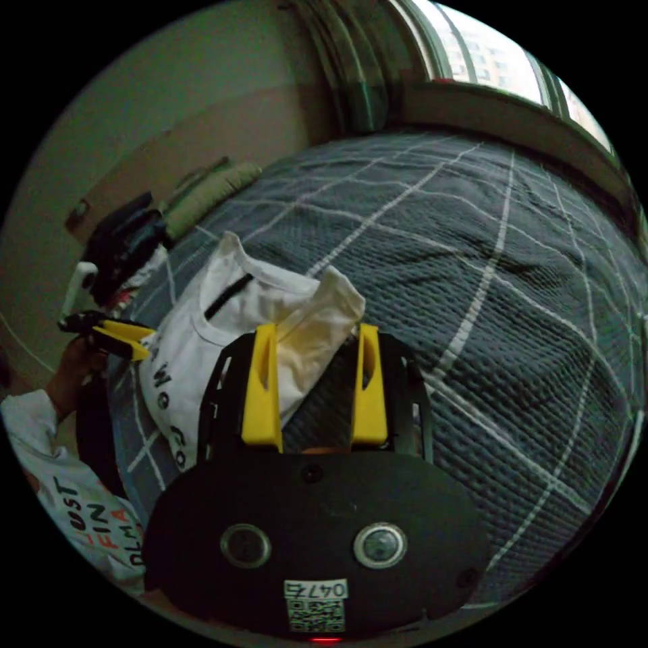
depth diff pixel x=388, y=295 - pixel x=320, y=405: 45 mm
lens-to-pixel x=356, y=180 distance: 465 mm
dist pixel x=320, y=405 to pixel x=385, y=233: 301 mm
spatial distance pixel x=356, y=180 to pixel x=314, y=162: 524 mm
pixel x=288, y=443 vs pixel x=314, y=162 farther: pixel x=314, y=162
